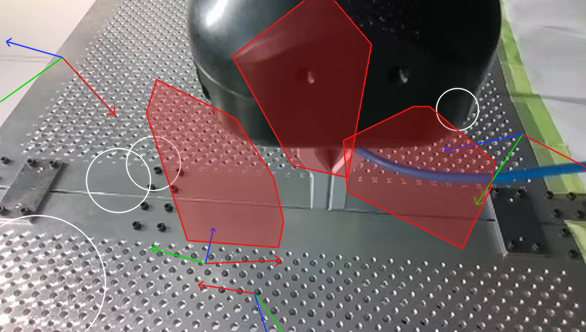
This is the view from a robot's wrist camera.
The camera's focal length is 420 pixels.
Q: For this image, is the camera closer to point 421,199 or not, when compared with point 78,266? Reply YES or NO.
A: NO.
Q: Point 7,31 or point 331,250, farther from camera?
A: Between point 7,31 and point 331,250, the greater distance from the camera belongs to point 7,31.
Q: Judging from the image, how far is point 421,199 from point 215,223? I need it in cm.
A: Point 215,223 lies at a distance from point 421,199 of about 26.7 centimeters.
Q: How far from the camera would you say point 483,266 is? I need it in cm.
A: From the lens, point 483,266 is about 49.2 centimeters away.
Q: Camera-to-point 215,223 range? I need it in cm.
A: The depth of point 215,223 is 52.3 centimeters.
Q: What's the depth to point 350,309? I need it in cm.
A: Point 350,309 appears at a camera distance of 45.4 centimeters.
